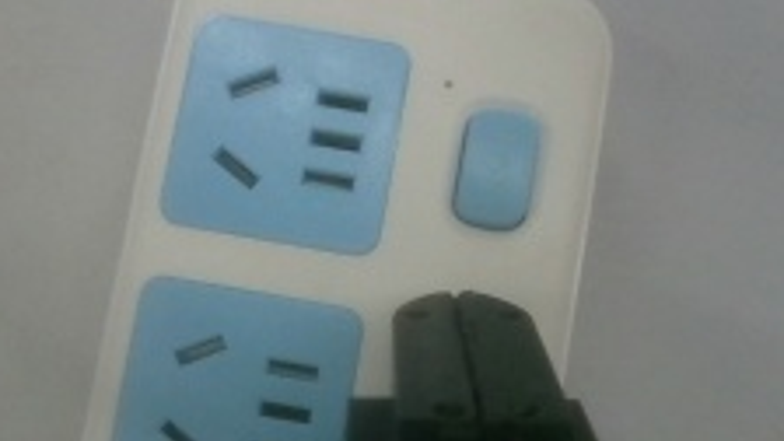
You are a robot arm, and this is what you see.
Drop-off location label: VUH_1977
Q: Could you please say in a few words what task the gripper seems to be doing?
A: Possibly pressing a power strip's switch
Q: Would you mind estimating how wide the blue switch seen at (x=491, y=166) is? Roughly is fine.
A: 1 cm
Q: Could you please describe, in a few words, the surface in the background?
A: A plain grey surface
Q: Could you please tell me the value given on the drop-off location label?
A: The drop-off location label is VUH_1977.
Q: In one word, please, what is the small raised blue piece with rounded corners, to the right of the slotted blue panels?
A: Switch
